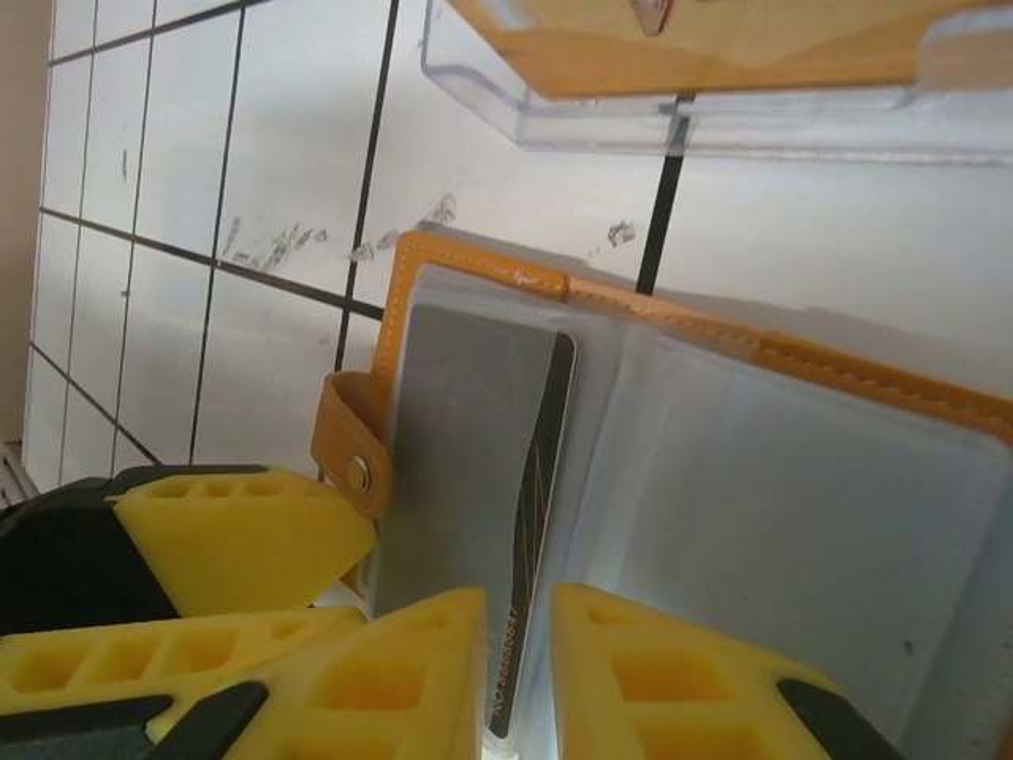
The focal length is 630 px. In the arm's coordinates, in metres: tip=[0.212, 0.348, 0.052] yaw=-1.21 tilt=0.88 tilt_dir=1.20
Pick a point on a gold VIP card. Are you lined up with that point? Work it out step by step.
Gold VIP card: at (575, 48)
Where the gripper would land if lowered straight down: (618, 584)
Gap right in the picture ~ 0.002 m
Gap up in the picture ~ 0.096 m
Picture right, in the arm's axes = (cos(yaw), sin(yaw)) = (cos(-1.21), sin(-1.21)) = (0.353, -0.936)
Picture up, in the arm's axes = (-sin(yaw), cos(yaw)) = (0.936, 0.353)
Move = gap right * picture right + gap up * picture up = 0.002 * (0.353, -0.936) + 0.096 * (0.936, 0.353) = (0.091, 0.032) m
Target = tip + move = (0.212, 0.348) + (0.091, 0.032) = (0.303, 0.380) m
Distance to move = sqrt(0.091**2 + 0.032**2) = 0.096 m
Lined up (within 0.02 m)? 0.096 >= 0.02, so no
